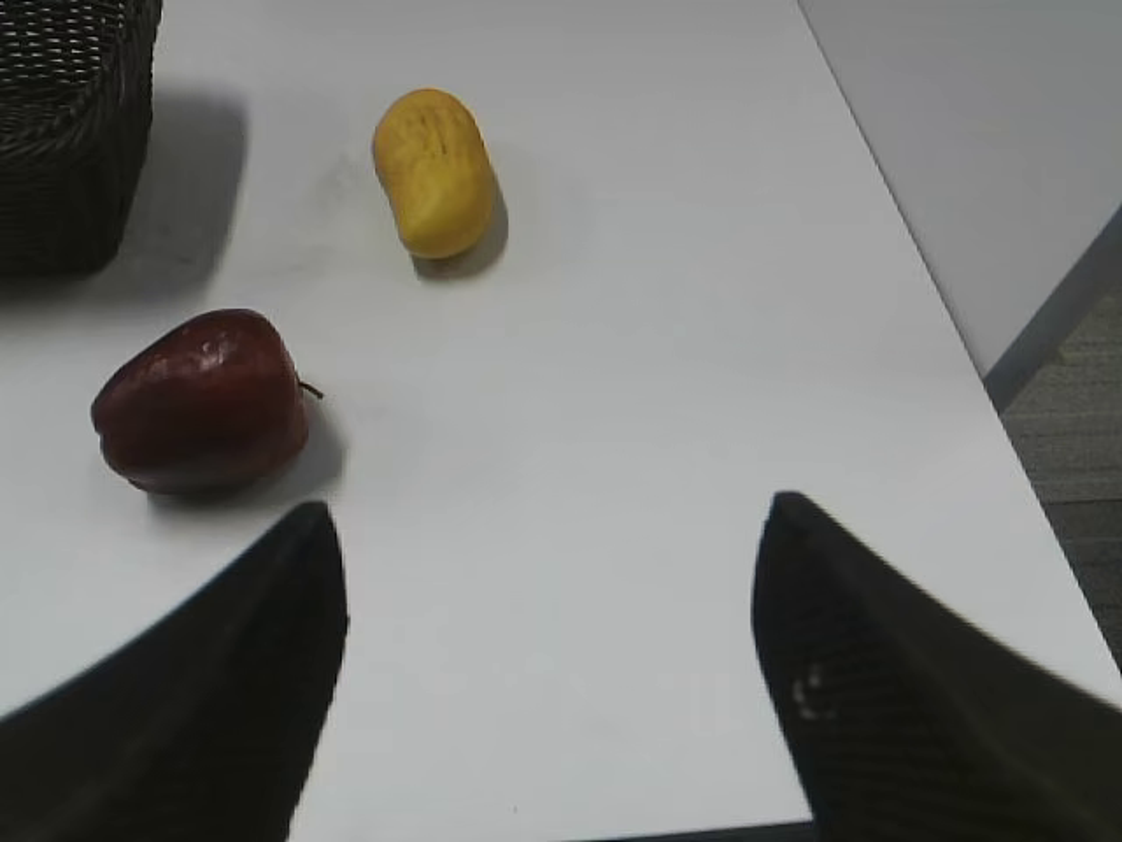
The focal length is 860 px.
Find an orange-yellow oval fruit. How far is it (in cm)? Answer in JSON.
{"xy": [435, 171], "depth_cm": 47.0}
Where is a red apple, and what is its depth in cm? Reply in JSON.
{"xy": [202, 402], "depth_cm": 35.3}
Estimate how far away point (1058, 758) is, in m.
0.064
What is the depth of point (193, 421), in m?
0.354
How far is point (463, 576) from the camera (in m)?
0.373
